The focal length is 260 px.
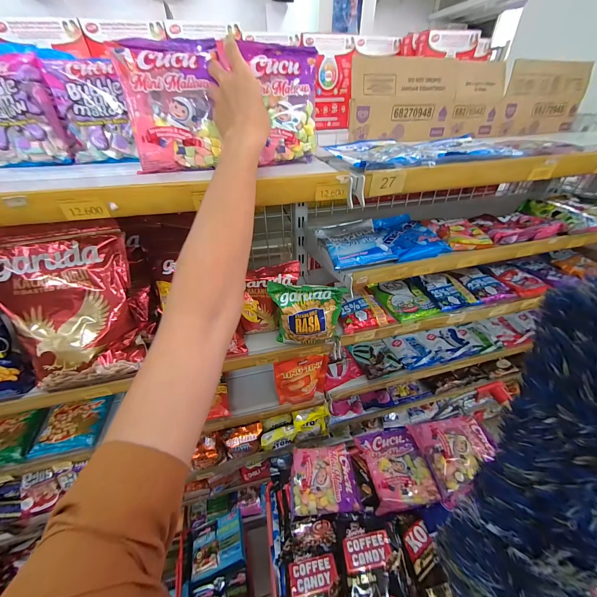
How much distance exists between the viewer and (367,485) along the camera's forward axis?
647mm

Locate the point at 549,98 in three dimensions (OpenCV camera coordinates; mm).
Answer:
(720, -575, 751)

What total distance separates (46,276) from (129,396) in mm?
438

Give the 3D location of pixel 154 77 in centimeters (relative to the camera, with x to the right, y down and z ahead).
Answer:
(-20.7, -31.8, 37.6)

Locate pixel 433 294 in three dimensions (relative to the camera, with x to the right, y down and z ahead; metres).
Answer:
(0.363, -0.012, 0.703)

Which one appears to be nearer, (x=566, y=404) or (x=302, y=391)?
(x=566, y=404)

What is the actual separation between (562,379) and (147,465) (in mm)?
410

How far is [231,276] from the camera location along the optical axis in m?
0.26

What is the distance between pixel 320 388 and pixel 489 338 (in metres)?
0.64

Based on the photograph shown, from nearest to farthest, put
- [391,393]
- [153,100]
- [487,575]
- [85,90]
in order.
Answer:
[487,575], [153,100], [85,90], [391,393]

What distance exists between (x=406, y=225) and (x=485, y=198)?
46.5 cm

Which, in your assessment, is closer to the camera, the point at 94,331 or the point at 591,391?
the point at 591,391

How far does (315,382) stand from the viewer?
2.385 feet

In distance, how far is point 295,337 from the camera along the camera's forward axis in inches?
22.06

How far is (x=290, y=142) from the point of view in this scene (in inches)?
17.53

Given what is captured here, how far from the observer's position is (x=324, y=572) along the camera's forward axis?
0.54 meters

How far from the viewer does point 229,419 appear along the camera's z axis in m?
0.71

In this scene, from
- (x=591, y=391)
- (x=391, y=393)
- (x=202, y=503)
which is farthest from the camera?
(x=202, y=503)

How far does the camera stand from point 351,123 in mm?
646

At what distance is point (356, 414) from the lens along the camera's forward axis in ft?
2.90

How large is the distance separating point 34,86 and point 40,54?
0.06m

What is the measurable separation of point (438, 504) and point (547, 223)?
685 mm
